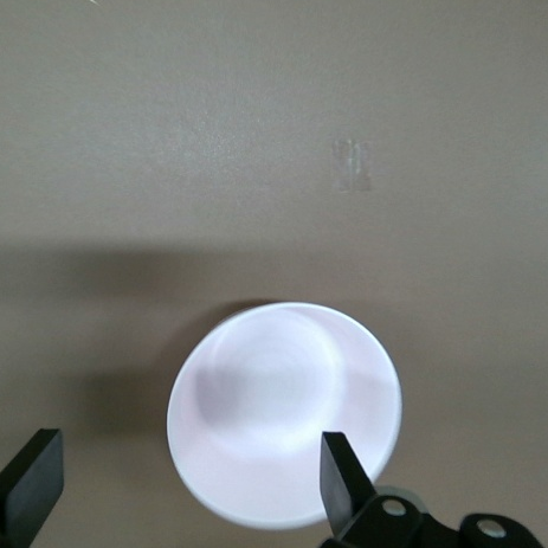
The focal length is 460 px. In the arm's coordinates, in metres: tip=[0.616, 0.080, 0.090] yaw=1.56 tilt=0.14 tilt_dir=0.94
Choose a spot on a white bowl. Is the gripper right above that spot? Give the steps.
White bowl: at (284, 373)
Going straight down, the gripper lands at: (183, 352)
Error right in the image: about 0.057 m
Error up in the image: about -0.014 m
Image right, in the arm's axes = (cos(yaw), sin(yaw)) = (cos(1.56), sin(1.56)) = (0.011, 1.000)
Image up, in the arm's axes = (-sin(yaw), cos(yaw)) = (-1.000, 0.011)
Move = error right * image right + error up * image up = 0.057 * (0.011, 1.000) + (-0.014) * (-1.000, 0.011) = (0.015, 0.057) m
Goal = tip + move = (0.616, 0.080) + (0.015, 0.057) = (0.631, 0.137) m
Distance to move = sqrt(0.015^2 + 0.057^2) = 0.059 m
Lined up (within 0.02 m)? 0.059 >= 0.02, so no
